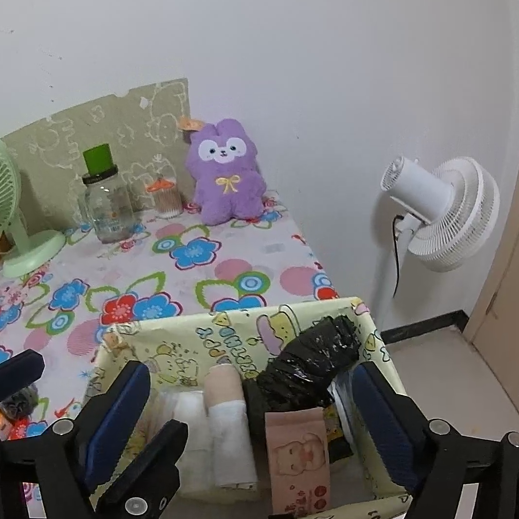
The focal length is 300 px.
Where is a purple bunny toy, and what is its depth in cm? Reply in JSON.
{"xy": [221, 163], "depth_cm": 52.2}
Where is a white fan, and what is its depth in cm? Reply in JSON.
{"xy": [451, 205], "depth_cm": 53.0}
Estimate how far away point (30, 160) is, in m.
0.525
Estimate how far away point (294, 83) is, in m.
0.539
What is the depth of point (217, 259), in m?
0.458
